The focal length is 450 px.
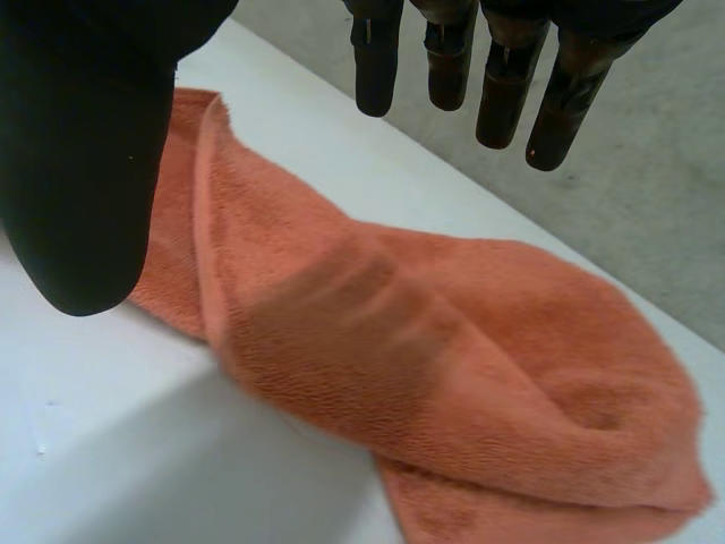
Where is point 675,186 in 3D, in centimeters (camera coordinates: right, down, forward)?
(39.1, -10.1, 54.5)

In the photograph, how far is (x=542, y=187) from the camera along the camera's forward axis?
62.5 centimetres

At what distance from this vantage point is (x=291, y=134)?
1.596ft

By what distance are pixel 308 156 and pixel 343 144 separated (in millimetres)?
90

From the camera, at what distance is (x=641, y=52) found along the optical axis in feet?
1.727

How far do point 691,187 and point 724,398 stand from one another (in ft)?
0.808

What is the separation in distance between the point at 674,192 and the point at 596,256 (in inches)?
4.72

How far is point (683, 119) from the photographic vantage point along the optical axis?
1.717 feet

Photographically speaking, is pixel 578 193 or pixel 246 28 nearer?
pixel 578 193

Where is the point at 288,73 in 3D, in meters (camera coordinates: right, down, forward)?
(-0.108, -0.301, 0.686)

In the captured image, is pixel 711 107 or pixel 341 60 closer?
pixel 711 107

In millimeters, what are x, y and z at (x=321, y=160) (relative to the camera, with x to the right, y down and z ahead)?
(-39, -112, 462)

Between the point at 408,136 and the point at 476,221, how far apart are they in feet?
0.781

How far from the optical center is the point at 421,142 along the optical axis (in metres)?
0.697

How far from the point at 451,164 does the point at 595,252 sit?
239 mm

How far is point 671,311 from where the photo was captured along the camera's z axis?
0.582m

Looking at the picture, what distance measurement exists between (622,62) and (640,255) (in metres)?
0.243

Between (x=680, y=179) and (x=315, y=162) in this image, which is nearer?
(x=315, y=162)

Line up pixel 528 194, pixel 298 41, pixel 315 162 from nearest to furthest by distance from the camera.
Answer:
pixel 315 162
pixel 528 194
pixel 298 41

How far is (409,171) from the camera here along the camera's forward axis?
1.859ft

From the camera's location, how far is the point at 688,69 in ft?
1.670

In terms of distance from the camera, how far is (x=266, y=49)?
0.748m

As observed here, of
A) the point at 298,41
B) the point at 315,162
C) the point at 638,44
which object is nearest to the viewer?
the point at 315,162
